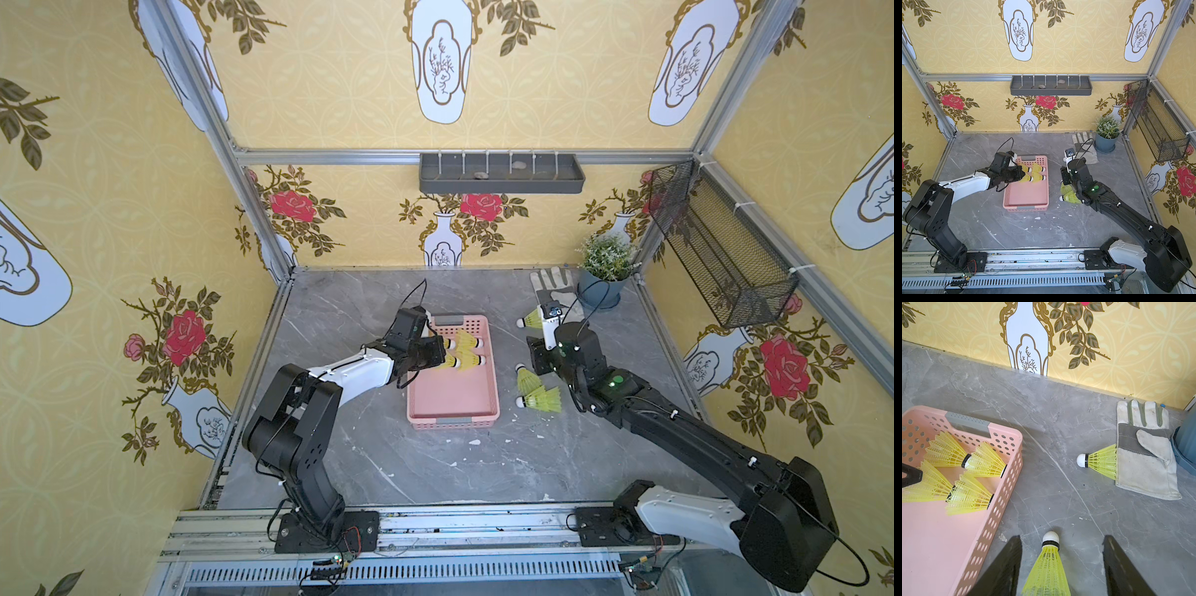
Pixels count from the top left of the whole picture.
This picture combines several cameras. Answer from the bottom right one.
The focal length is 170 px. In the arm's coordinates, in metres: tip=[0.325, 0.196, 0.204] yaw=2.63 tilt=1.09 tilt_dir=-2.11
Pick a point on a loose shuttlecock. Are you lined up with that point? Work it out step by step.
Loose shuttlecock: at (1048, 564)
Going straight down, the gripper lands at: (1053, 565)
Offset right in the picture ≈ -0.007 m
Offset up in the picture ≈ 0.000 m
Picture right, in the arm's axes = (cos(yaw), sin(yaw)) = (cos(2.63), sin(2.63)) = (-0.872, 0.490)
Picture up, in the arm's axes = (-sin(yaw), cos(yaw)) = (-0.490, -0.872)
Move = offset right × picture right + offset up × picture up = -0.007 × (-0.872, 0.490) + 0.000 × (-0.490, -0.872) = (0.006, -0.003) m
Goal = tip + move = (0.325, 0.196) + (0.006, -0.003) = (0.331, 0.193) m
Length of the move = √(0.006² + (-0.003)²) = 0.007 m
Lined up (within 0.02 m)? 0.007 < 0.02, so yes
